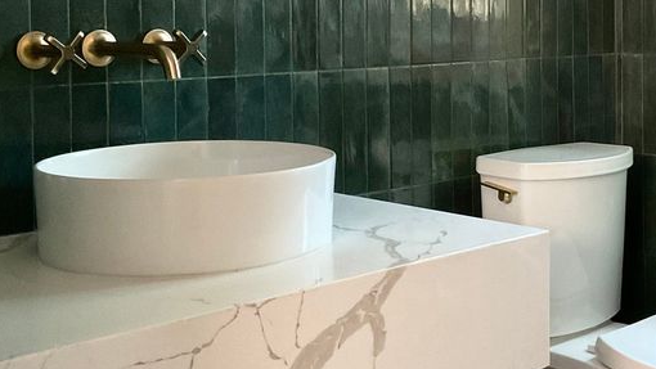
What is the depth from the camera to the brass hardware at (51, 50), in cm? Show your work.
Opposite edges: (15, 57), (83, 57)
Actual span across the line of sight ≈ 9.9 cm
Span in pixels = 83 - 15 = 68 px
Focal length ≈ 1030 px
Depth = focal length * actual span / span in pixels = 1030 * 9.9 / 68 = 150.0 cm
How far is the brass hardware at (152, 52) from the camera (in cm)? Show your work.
Opposite edges: (80, 50), (205, 56)
Actual span across the line of sight ≈ 18.9 cm
Span in pixels = sqrt((205 - 80)^2 + (56 - 50)^2) = 125 px
Depth = focal length * actual span / span in pixels = 1030 * 18.9 / 125 = 155.7 cm
